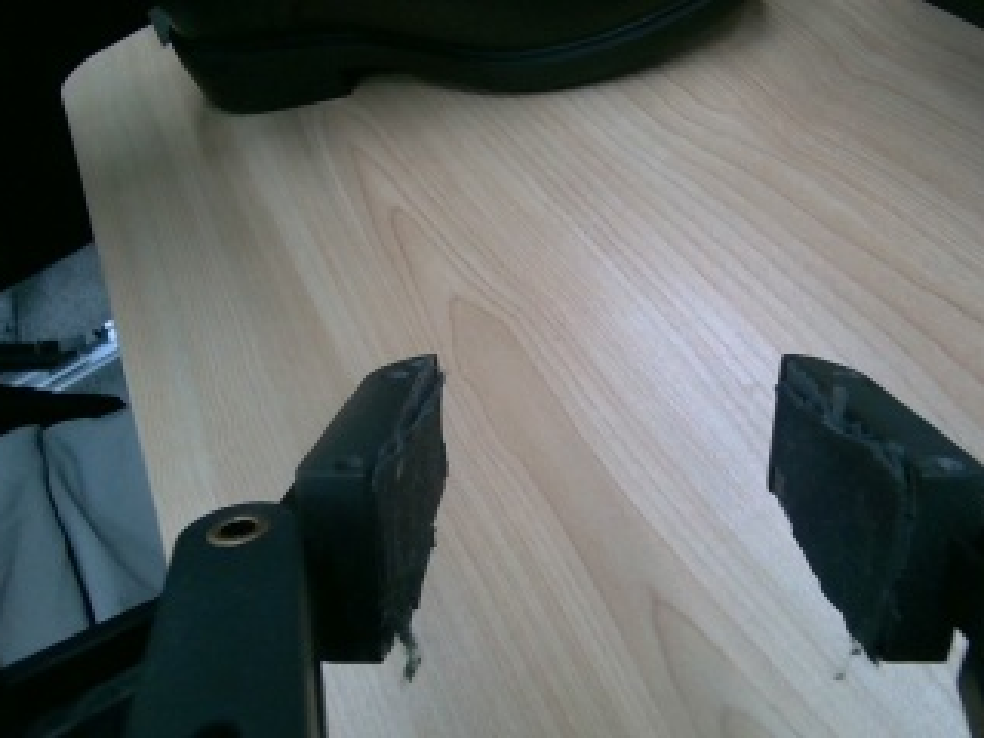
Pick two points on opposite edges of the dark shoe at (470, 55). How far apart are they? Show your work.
Actual size ≈ 22.6 cm
Opposite edges: (179, 55), (662, 55)
Size in the image = 662 - 179 = 483 px
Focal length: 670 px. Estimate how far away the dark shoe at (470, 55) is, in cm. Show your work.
Distance from the camera = focal length · actual size / size in the image = 670 · 22.6 / 483 = 31.3 cm
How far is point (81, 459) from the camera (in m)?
0.264
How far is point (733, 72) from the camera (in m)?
0.275
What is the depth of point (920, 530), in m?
0.070
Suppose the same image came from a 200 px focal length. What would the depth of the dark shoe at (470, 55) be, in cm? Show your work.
Distance from the camera = focal length · actual size / size in the image = 200 · 22.6 / 483 = 9.4 cm
